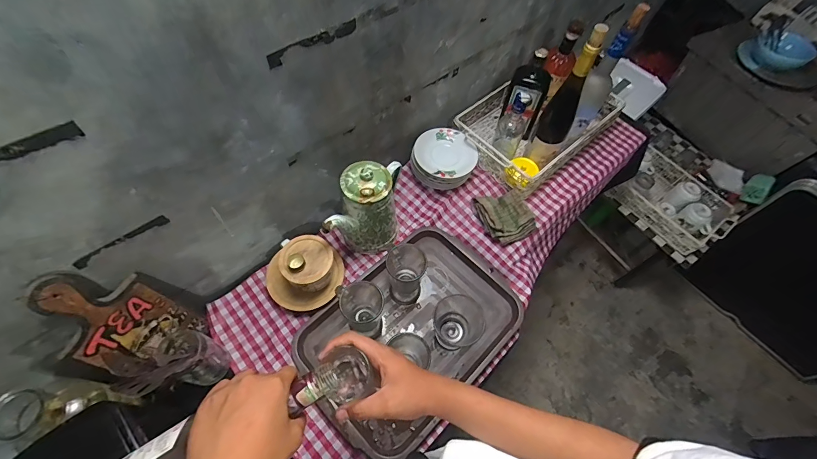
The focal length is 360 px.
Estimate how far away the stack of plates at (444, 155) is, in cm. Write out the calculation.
Edge pixels: (410, 158), (478, 158)
Real span ≈ 16.7 cm
Apparent span = 478 − 410 = 68 px
Depth = focal length × real span / apparent span = 360 × 16.7 / 68 = 88.4 cm
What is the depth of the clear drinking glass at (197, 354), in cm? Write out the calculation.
Edge pixels: (154, 358), (231, 358)
Real span ≈ 13.5 cm
Apparent span = 231 − 154 = 77 px
Depth = focal length × real span / apparent span = 360 × 13.5 / 77 = 63.1 cm
